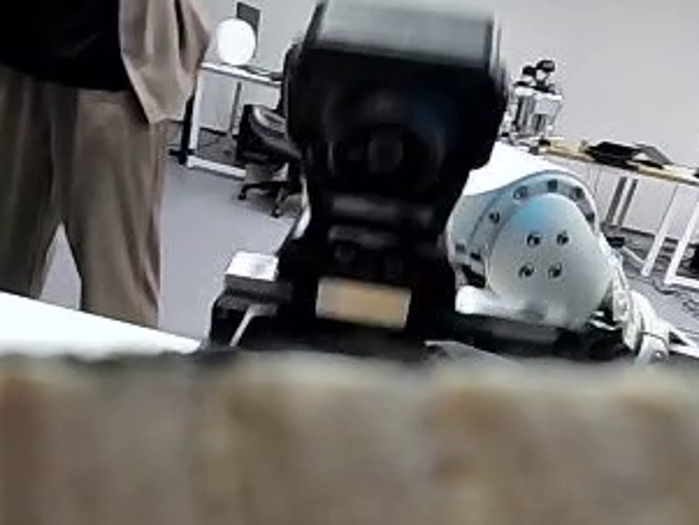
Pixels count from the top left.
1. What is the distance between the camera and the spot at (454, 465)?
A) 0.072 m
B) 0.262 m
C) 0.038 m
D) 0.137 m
A) 0.072 m
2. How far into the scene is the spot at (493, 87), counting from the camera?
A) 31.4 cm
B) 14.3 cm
B) 14.3 cm
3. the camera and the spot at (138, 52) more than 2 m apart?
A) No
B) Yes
A) No
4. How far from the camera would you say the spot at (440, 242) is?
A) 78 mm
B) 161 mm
B) 161 mm
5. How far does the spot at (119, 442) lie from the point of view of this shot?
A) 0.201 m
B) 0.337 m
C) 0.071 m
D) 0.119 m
C) 0.071 m
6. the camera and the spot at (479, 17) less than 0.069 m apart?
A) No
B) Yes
A) No
